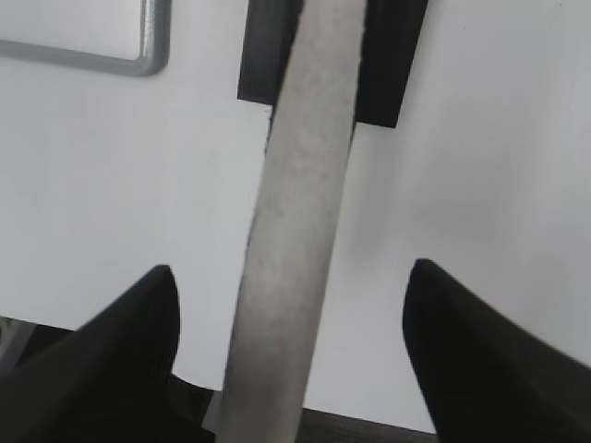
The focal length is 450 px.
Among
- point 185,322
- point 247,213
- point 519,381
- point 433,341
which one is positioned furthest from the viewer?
point 185,322

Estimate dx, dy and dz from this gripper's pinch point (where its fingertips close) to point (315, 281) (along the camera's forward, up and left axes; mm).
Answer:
(-28, 9, -5)

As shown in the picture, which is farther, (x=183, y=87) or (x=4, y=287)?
(x=4, y=287)

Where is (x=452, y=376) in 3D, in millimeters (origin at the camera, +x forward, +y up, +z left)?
(93, -35, -31)

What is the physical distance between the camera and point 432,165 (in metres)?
0.23

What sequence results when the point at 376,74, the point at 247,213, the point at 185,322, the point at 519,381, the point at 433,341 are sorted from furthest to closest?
the point at 185,322, the point at 247,213, the point at 376,74, the point at 433,341, the point at 519,381

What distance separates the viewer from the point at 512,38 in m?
0.21

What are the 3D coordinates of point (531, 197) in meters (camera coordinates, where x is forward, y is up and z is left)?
(0.232, 0.003, -0.119)

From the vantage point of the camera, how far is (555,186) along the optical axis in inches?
9.00

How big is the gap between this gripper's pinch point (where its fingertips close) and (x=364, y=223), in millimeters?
129

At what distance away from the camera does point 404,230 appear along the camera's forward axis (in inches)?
9.59

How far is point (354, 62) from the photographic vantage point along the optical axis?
0.08 meters

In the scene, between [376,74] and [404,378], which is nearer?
[376,74]

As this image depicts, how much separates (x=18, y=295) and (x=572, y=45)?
0.33 meters

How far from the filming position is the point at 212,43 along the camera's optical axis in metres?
0.22

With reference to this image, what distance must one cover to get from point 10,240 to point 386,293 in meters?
0.22

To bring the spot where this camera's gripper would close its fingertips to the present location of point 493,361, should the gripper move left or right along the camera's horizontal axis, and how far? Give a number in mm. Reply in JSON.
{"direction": "right", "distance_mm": 33}

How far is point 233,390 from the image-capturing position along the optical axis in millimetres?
99

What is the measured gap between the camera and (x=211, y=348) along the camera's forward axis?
28.3 cm

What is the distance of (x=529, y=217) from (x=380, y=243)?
3.01 inches

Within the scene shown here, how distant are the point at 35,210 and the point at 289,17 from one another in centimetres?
17.5

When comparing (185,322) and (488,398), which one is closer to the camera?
(488,398)

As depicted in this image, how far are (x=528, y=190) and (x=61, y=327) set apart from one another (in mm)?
282

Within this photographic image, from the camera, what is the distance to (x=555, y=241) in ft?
0.79

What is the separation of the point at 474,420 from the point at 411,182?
0.16m

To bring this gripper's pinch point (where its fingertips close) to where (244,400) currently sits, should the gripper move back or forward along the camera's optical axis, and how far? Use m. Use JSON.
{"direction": "back", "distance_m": 0.023}

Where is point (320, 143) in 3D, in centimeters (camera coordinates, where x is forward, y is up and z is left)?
(8.4, 1.1, -0.4)
